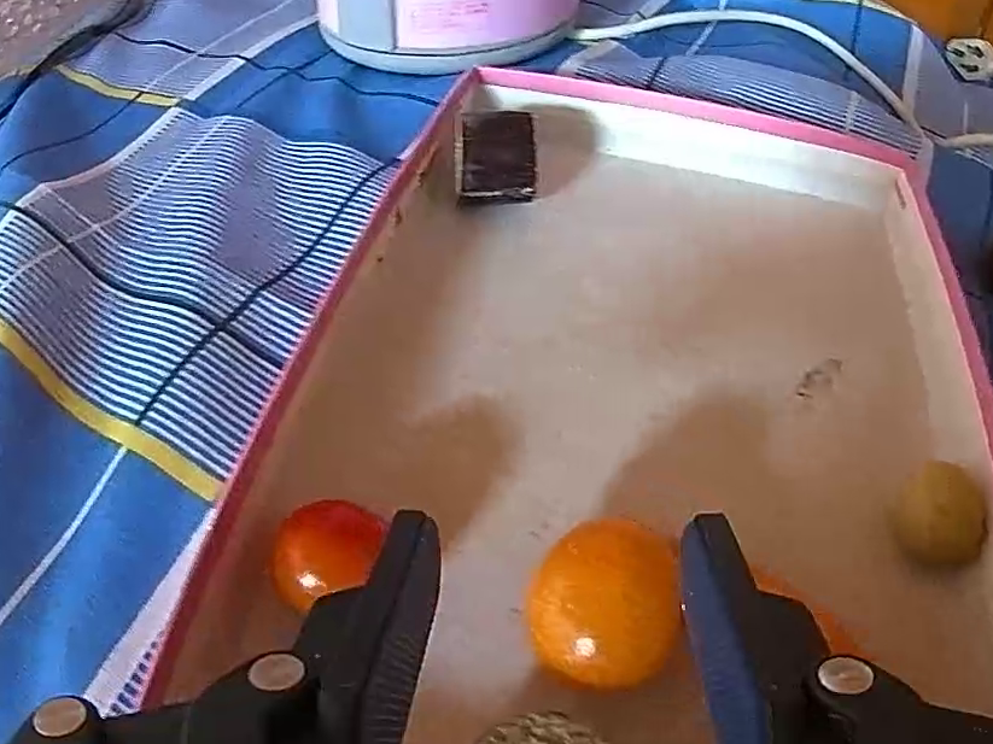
**Question:** Reading the image from its left edge, does the yellow-green fruit near (939, 511) come later than the dark block near (497, 153)? Answer in JSON.
**Answer:** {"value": "yes"}

**Question:** Does a push to the left in the image carry the dark block near (497, 153) toward or away from the yellow-green fruit near (939, 511)? Answer in JSON.
**Answer:** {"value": "away from"}

**Question:** Which has less clearance from the photo's bottom edge, the yellow-green fruit near (939, 511) or the dark block near (497, 153)? Answer in JSON.
**Answer:** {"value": "the yellow-green fruit"}

**Question:** Hit the pink-rimmed tray near (938, 271) from its left side, as seen in the image: would it move toward the picture's middle? Answer in JSON.
**Answer:** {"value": "no"}

